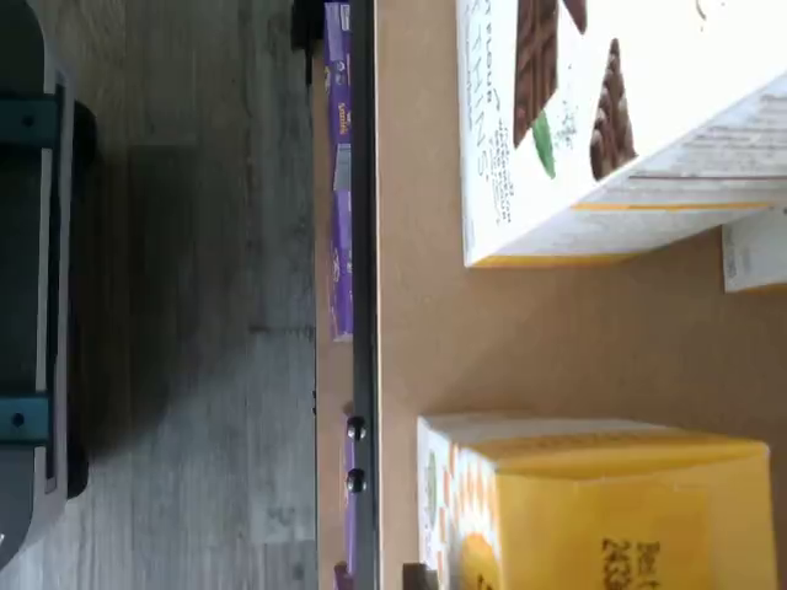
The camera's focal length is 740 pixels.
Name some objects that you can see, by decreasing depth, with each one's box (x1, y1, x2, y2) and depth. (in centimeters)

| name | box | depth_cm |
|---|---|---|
| purple box | [325, 2, 353, 340] | 71.9 |
| gray plastic cart | [0, 0, 96, 569] | 59.5 |
| small white box | [723, 208, 787, 293] | 24.5 |
| small white box | [457, 0, 787, 266] | 13.8 |

